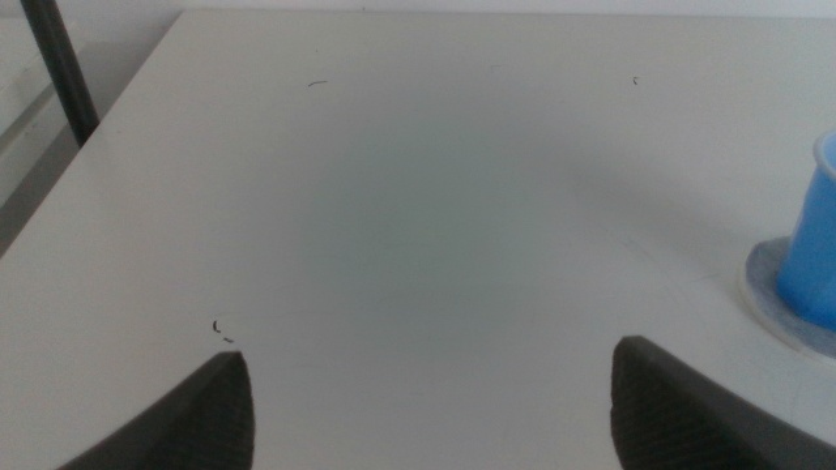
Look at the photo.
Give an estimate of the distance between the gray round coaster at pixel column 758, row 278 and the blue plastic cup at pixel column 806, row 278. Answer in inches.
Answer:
1.0 in
